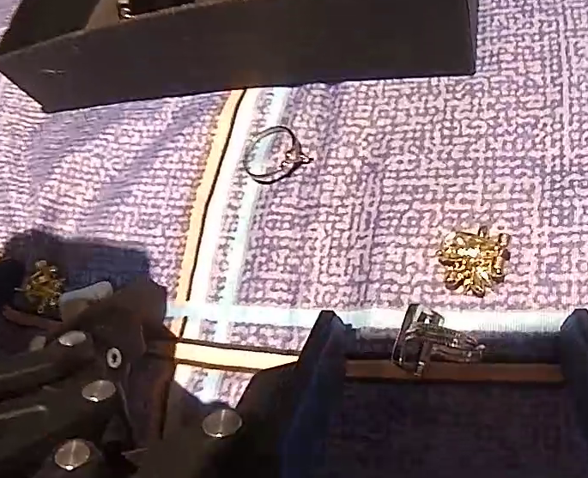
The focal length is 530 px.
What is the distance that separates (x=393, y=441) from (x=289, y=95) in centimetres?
11.5

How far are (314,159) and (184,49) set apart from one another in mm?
59

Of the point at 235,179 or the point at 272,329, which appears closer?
the point at 272,329

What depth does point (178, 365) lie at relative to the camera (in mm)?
156

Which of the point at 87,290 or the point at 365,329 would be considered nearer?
the point at 365,329

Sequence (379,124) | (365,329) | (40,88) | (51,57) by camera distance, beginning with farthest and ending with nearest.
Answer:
1. (40,88)
2. (51,57)
3. (379,124)
4. (365,329)

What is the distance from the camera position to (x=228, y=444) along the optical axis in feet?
0.26

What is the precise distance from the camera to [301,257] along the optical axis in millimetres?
153

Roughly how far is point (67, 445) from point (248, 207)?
0.331ft

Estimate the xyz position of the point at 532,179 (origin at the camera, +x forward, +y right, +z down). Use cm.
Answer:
(13.1, 6.4, -1.6)

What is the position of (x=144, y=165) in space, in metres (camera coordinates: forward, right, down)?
(0.189, -0.056, -0.025)

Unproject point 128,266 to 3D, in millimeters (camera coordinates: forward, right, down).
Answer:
(178, -58, 10)

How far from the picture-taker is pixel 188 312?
162mm

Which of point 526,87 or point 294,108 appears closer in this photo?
point 526,87

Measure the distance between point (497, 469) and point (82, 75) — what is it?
0.20 m

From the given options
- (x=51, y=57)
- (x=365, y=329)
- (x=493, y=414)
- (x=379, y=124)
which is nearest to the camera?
(x=493, y=414)

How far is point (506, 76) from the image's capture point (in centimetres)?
14.5

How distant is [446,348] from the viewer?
12.6 cm

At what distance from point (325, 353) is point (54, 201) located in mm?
146

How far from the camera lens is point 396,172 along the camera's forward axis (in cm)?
15.0

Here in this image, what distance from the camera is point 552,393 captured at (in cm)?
11.1

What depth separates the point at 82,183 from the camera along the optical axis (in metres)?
0.20

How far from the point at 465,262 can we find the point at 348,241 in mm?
34
